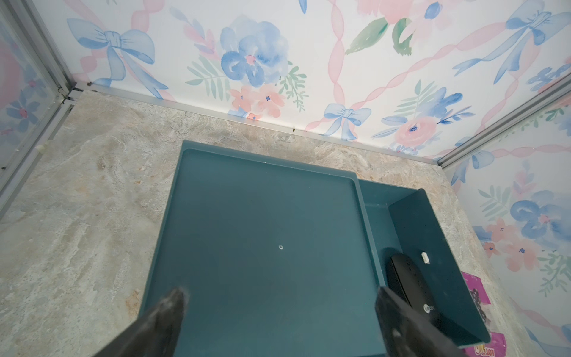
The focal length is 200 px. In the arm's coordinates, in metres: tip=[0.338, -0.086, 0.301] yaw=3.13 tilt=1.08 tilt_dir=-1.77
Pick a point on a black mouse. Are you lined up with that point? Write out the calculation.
Black mouse: pixel (405, 279)
Where the gripper would land if lowered vertically: (253, 304)
Gap right in the image ~ 0.225 m
Gap up in the image ~ 0.035 m
Image right, in the arm's axes = (cos(yaw), sin(yaw)) = (cos(3.13), sin(3.13)) = (-1.000, 0.012)
Image up, in the arm's axes = (-sin(yaw), cos(yaw)) = (-0.012, -1.000)
Move = gap right * image right + gap up * image up = 0.225 * (-1.000, 0.012) + 0.035 * (-0.012, -1.000) = (-0.225, -0.032) m
Target = tip + move = (0.338, -0.086) + (-0.225, -0.032) = (0.113, -0.118) m
Length of the move = sqrt((-0.225)**2 + (-0.032)**2) = 0.227 m
Lined up (within 0.02 m)? 0.227 >= 0.02, so no
